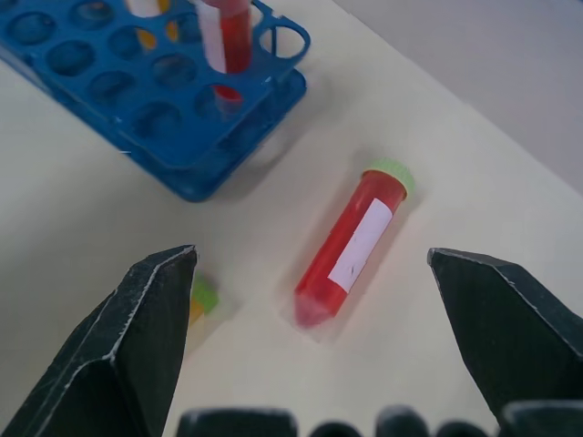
The loose red tube @ (351, 245): how wide? Roughly 1.7 cm
